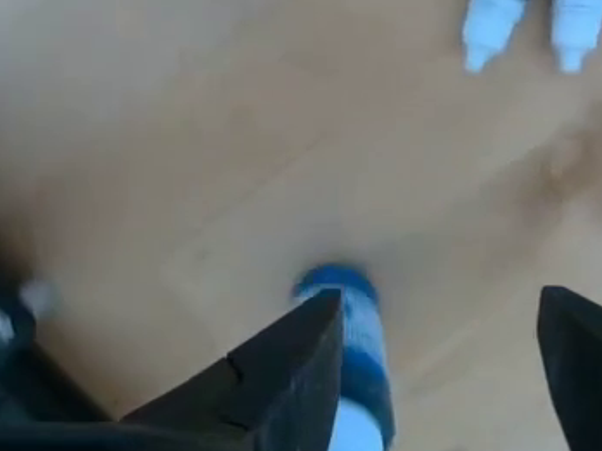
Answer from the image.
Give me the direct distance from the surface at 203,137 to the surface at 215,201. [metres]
Best guess: 0.023 m.

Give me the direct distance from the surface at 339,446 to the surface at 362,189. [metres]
Best guess: 0.099 m.

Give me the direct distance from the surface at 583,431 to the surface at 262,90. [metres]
Best guess: 0.149 m.

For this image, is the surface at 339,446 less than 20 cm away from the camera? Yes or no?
yes

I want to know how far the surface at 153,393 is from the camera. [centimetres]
The camera is 23.2 cm from the surface at 153,393.

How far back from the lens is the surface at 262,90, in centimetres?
Roughly 19.5 cm.

